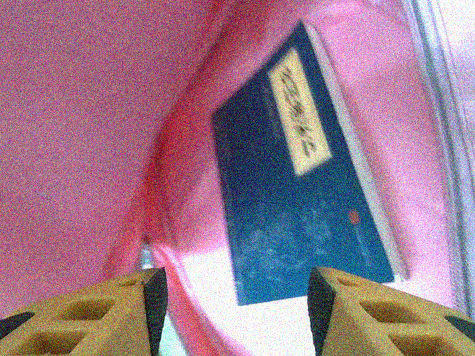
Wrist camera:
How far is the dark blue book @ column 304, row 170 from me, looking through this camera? 19.8 cm.
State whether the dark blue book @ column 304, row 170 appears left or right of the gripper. Right.
